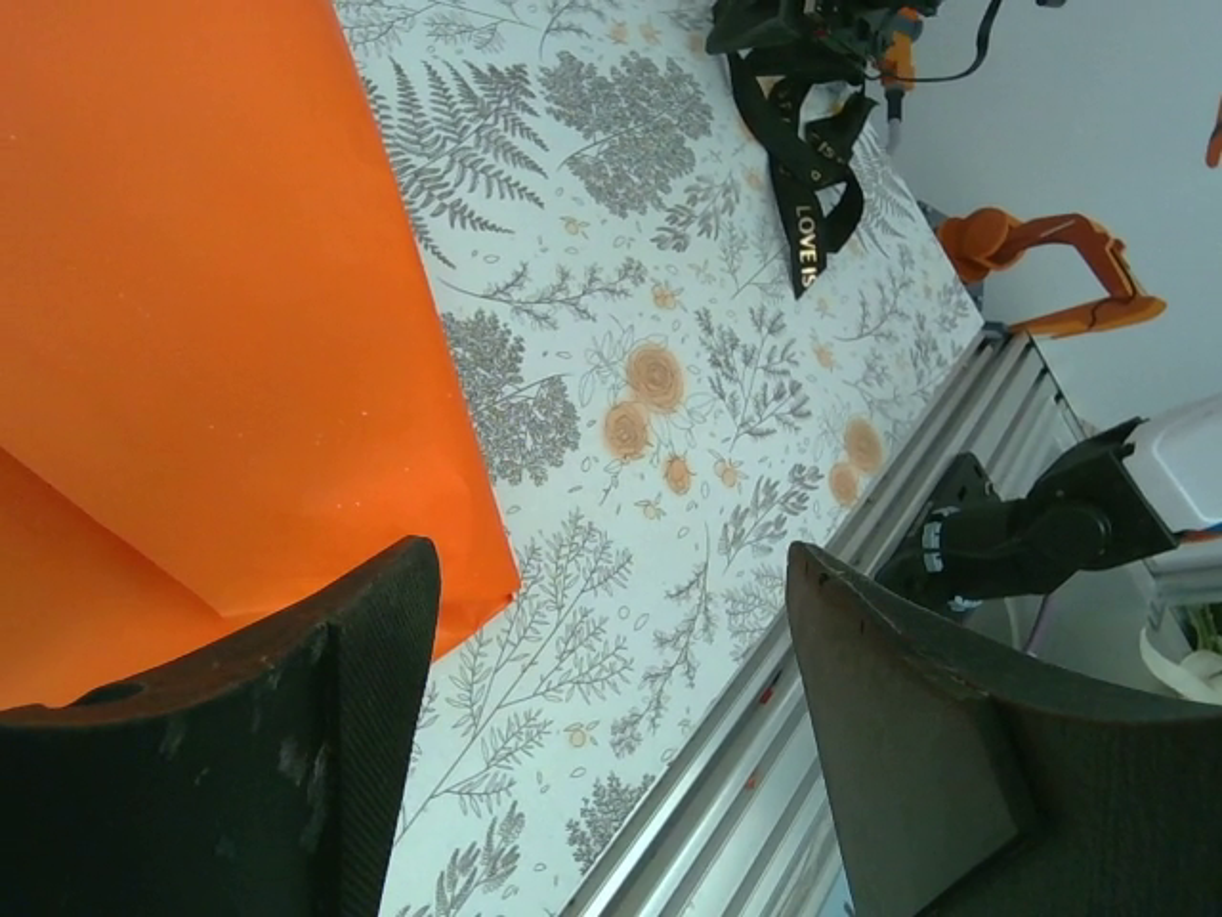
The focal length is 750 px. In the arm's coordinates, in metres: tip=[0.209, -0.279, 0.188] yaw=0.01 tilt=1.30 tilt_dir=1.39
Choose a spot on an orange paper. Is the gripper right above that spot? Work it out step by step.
Orange paper: pixel (231, 390)
Spot straight below the gripper: (351, 647)
Offset right in the image ≈ -0.061 m
Offset up in the image ≈ 0.077 m
Image right, in the arm's axes = (cos(yaw), sin(yaw)) = (cos(0.01), sin(0.01)) = (1.000, 0.010)
Image up, in the arm's axes = (-sin(yaw), cos(yaw)) = (-0.010, 1.000)
Move = offset right × image right + offset up × image up = -0.061 × (1.000, 0.010) + 0.077 × (-0.010, 1.000) = (-0.062, 0.076) m
Target = tip + move = (0.209, -0.279) + (-0.062, 0.076) = (0.147, -0.203) m
Distance to move = √((-0.062)² + 0.076²) = 0.098 m
Lined up (within 0.02 m)? 0.098 ≥ 0.02, so no
